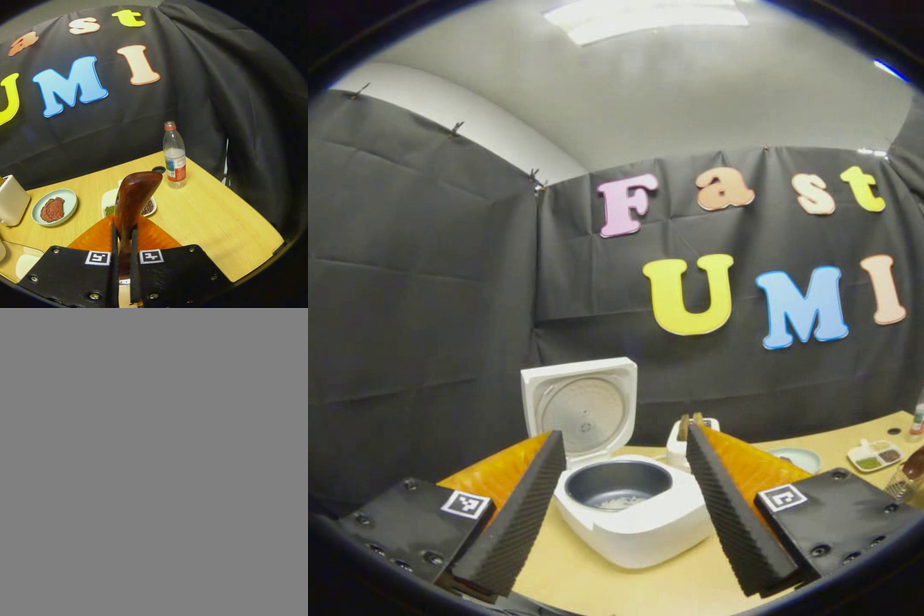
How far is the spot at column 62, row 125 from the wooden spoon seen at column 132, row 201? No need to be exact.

I'd say 0.68 m.

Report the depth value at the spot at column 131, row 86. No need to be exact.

Estimated at 0.61 m.

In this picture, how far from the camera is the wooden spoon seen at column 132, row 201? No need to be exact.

Its depth is about 0.08 m.

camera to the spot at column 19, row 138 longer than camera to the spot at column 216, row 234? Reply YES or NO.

YES.

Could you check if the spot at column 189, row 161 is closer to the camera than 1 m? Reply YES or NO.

YES.

